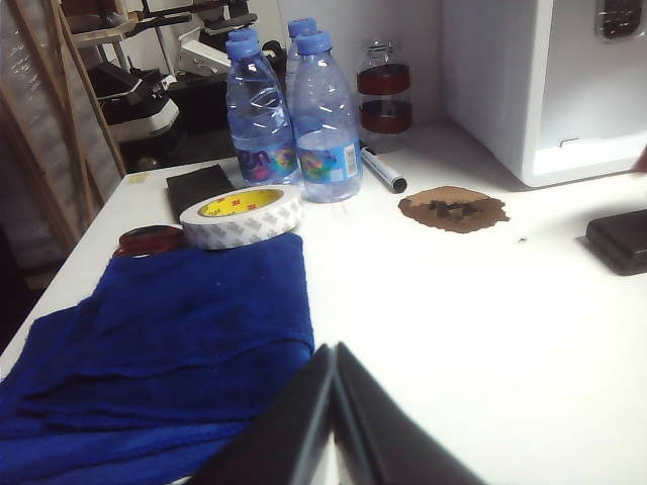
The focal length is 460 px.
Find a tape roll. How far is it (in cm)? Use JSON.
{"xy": [248, 216], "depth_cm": 39.5}
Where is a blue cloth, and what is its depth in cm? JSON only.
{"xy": [131, 383], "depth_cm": 27.9}
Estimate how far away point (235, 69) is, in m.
0.476
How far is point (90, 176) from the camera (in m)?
1.748
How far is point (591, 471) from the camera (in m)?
0.225
